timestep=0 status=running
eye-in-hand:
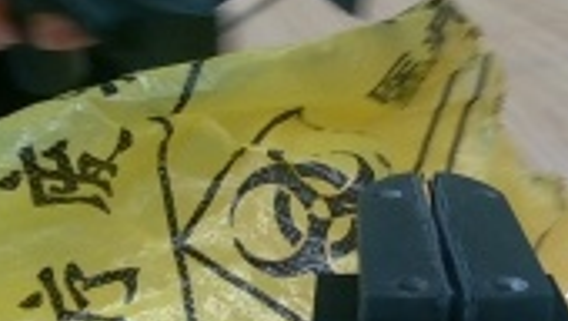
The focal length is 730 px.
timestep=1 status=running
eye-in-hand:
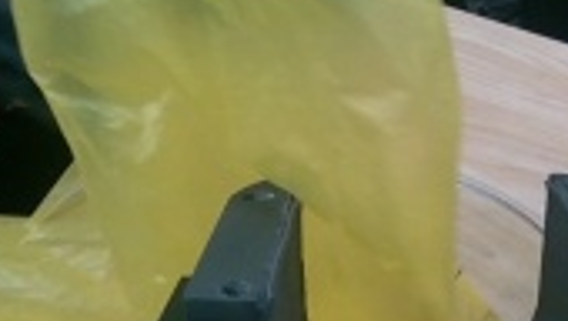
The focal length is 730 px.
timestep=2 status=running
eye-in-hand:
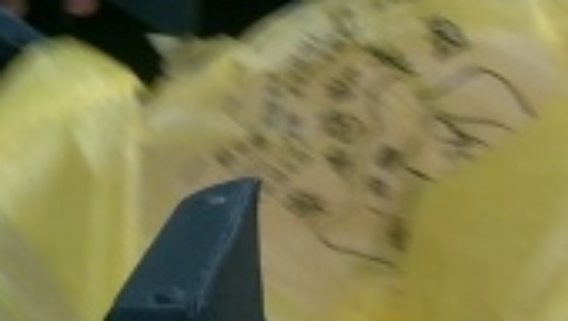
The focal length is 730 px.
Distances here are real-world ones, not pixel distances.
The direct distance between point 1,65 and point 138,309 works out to 16.0 cm.
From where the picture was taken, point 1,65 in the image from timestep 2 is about 21.3 cm away.
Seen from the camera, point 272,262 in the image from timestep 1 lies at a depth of 7.7 cm.
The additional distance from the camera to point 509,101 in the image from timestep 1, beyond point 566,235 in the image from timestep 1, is 40.5 cm.
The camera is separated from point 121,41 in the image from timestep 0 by 14.4 cm.
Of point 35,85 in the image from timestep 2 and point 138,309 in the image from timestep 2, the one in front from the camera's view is point 138,309 in the image from timestep 2.
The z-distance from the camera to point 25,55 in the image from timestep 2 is 20.6 cm.
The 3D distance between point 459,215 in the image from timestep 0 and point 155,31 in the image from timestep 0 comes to 7.2 cm.
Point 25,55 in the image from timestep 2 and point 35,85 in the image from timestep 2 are 1.5 cm apart.
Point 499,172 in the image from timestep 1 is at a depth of 44.2 cm.
